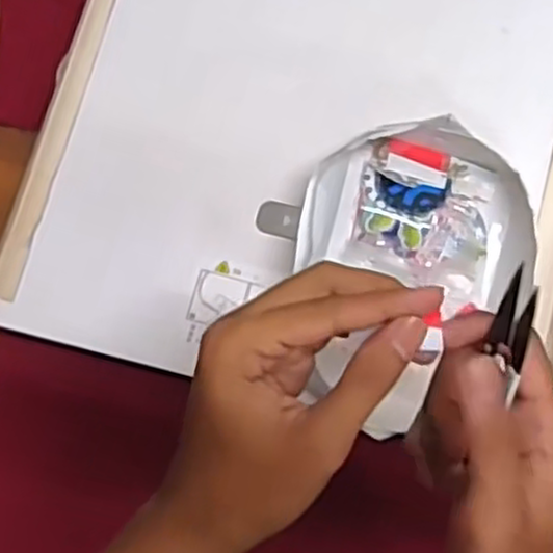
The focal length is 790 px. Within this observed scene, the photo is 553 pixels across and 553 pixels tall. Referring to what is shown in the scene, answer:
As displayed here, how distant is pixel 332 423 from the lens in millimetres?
332

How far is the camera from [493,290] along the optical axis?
54.6 cm

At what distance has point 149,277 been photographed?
1.886ft

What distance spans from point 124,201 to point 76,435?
0.20m

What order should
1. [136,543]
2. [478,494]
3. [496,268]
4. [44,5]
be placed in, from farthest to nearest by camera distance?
[44,5]
[496,268]
[136,543]
[478,494]

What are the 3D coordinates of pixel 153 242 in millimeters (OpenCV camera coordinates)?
(-88, -25, 580)

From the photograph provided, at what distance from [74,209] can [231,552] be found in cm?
32.5

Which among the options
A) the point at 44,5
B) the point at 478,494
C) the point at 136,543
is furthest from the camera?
the point at 44,5

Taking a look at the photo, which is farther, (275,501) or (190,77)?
(190,77)

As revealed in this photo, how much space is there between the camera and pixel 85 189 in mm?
591

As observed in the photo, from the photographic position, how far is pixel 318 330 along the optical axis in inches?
13.12

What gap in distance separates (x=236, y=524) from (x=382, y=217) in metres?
0.27

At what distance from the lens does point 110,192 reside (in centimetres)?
58.8

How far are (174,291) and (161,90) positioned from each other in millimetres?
153

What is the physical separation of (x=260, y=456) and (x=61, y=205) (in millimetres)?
324

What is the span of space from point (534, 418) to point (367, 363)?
7.7cm

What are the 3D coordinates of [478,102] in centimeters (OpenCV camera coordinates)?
(15.2, -13.0, 57.0)

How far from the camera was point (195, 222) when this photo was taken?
0.58 meters

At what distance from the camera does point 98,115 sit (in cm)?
59.5

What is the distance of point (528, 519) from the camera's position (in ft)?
1.04

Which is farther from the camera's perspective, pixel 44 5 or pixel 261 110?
pixel 44 5

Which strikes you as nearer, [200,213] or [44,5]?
[200,213]

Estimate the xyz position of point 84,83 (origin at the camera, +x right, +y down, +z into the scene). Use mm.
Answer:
(-145, -147, 598)
